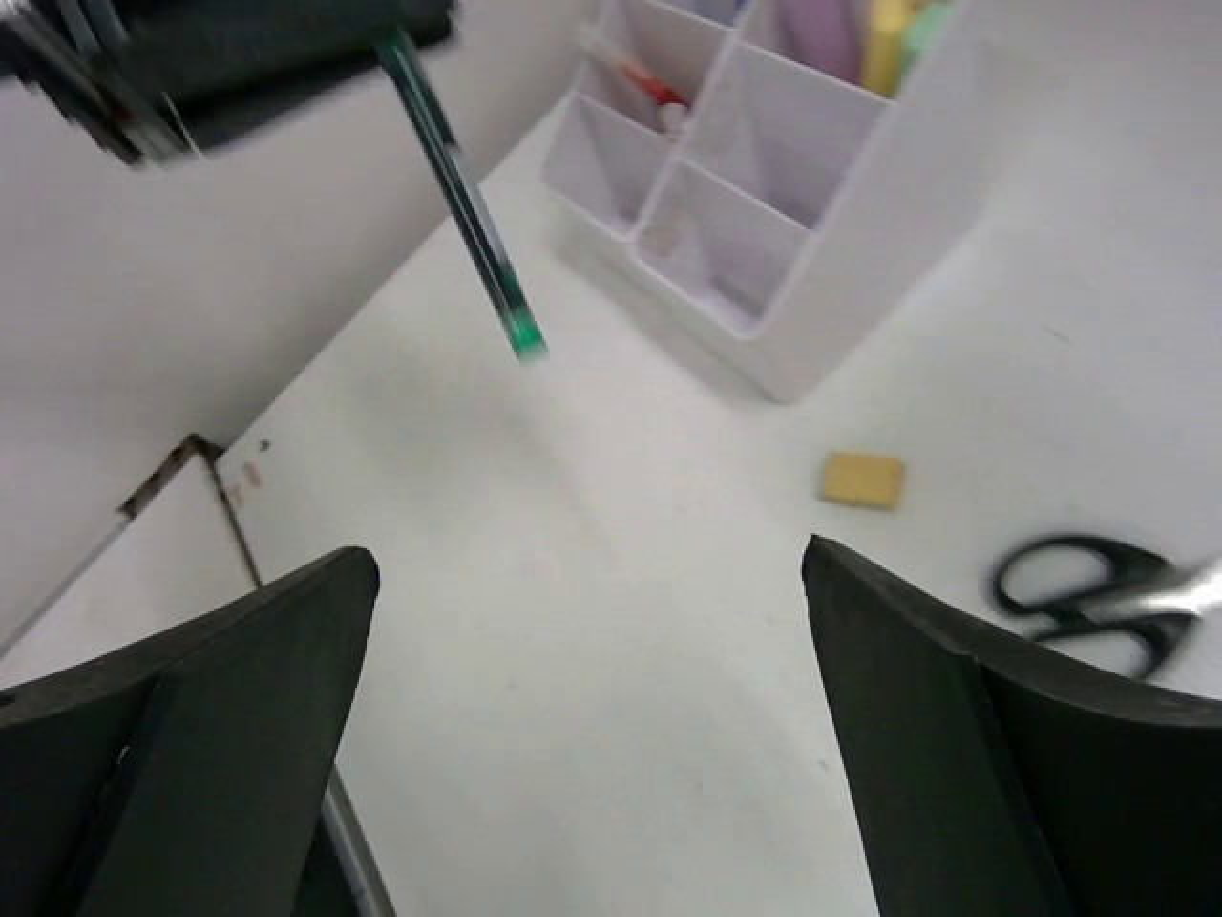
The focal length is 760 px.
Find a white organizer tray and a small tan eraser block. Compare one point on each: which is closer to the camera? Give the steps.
White organizer tray: at (808, 195), depth ≈ 38.8 cm
Small tan eraser block: at (860, 478), depth ≈ 34.1 cm
Comparison: 34.1 < 38.8
Answer: small tan eraser block
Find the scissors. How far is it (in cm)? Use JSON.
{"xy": [1148, 600], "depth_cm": 28.1}
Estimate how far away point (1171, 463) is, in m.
0.296
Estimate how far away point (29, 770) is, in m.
0.062
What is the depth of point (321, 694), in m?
0.122
